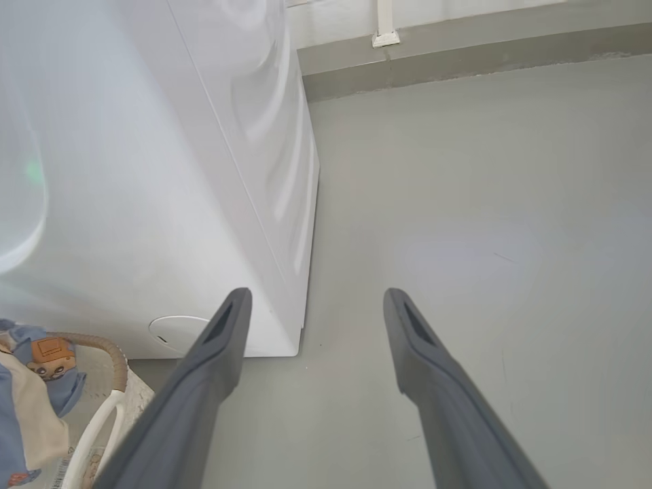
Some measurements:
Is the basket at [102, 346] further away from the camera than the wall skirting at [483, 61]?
no
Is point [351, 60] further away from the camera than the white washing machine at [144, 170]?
yes
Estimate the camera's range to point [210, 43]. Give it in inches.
8.5 in
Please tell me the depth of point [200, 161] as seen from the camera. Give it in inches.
7.7 in
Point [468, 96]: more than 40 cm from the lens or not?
yes
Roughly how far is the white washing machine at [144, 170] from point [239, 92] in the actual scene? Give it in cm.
11.1 cm
